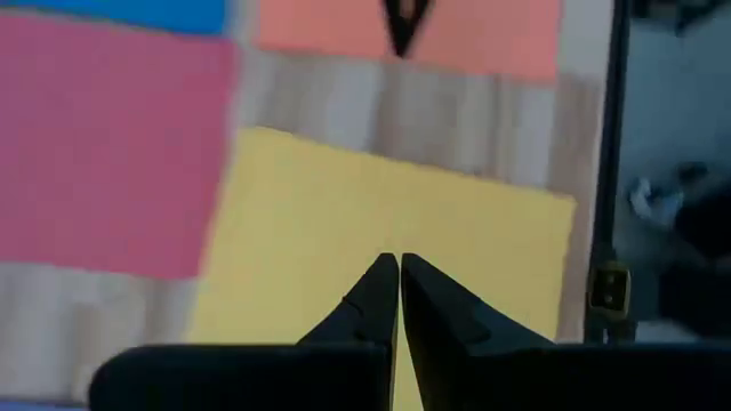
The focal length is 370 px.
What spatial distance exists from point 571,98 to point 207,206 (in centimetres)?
38.0

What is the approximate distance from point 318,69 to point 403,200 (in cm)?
15.8

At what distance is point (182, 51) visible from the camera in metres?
0.37

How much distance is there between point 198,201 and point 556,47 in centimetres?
39.7

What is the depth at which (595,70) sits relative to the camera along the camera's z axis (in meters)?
0.38

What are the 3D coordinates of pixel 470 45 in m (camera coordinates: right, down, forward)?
(0.105, -0.170, 0.381)

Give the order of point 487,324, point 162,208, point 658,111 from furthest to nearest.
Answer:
point 658,111 > point 162,208 > point 487,324

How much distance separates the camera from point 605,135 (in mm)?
374

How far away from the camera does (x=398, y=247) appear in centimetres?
34.8

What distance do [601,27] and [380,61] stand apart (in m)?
0.24

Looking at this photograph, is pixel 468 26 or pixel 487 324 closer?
pixel 487 324

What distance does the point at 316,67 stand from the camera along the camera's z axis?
1.216 ft

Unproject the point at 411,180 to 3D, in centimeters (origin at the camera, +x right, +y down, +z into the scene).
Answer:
(4.1, -2.8, 35.5)

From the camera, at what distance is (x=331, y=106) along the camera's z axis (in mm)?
367

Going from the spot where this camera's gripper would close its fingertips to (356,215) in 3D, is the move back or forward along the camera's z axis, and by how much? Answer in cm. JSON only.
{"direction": "forward", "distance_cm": 24.0}

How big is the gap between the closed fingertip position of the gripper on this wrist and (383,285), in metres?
0.03

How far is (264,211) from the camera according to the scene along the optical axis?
348mm

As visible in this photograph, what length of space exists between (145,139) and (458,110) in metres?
0.31

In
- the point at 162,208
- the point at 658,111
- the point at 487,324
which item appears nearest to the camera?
the point at 487,324

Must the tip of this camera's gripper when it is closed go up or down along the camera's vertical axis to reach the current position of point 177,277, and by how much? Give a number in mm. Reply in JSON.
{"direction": "down", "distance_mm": 44}

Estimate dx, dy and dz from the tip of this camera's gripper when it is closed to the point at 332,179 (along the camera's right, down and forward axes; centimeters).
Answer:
(-4.4, -4.7, 24.3)

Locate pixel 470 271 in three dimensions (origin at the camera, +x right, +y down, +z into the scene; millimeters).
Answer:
(96, 58, 348)

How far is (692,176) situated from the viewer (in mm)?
1119

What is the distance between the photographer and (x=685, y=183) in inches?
43.93

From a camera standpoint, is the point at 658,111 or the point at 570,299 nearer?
the point at 570,299

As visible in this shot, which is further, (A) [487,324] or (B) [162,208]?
(B) [162,208]

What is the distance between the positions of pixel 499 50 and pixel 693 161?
114.3cm
